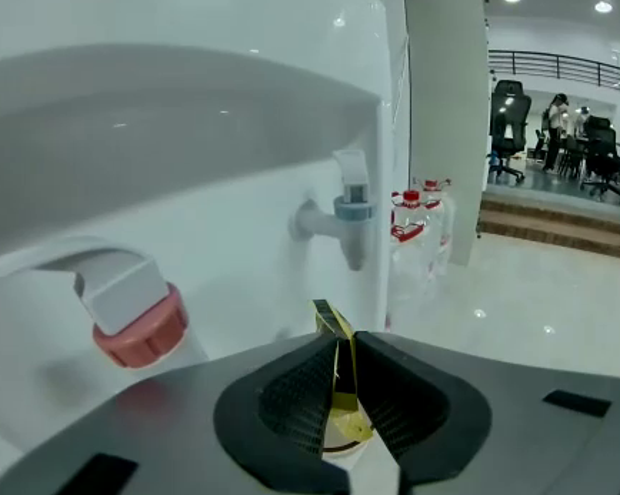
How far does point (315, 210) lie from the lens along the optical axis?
0.14 meters

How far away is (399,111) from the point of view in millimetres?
1012

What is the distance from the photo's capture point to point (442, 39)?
27.16 inches

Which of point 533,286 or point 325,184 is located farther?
point 533,286

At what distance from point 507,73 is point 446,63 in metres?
5.12

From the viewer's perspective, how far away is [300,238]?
14.4cm

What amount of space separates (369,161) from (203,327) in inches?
6.42

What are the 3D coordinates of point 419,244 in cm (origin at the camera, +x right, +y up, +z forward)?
(31.6, 0.5, 57.5)

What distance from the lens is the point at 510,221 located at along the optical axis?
134.4cm

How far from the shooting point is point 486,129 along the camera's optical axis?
2.539 ft

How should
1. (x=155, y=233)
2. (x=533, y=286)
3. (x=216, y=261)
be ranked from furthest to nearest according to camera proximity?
(x=533, y=286)
(x=216, y=261)
(x=155, y=233)

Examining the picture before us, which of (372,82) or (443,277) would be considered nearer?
(372,82)

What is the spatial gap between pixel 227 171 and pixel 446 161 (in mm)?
1252

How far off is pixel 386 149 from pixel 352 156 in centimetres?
7.2

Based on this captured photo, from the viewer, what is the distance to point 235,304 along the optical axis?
11.5 centimetres

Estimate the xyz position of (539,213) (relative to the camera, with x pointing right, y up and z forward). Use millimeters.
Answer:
(2012, 267, 1259)

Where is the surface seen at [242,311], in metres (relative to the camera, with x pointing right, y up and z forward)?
(-0.039, -0.036, 0.120)

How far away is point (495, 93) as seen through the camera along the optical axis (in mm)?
1577

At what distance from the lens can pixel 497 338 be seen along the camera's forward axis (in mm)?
671

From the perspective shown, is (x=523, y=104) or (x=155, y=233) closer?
(x=155, y=233)

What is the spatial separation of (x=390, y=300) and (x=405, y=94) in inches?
43.71

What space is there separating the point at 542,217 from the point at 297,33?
7.740ft

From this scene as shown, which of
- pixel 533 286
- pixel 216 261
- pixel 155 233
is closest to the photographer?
pixel 155 233
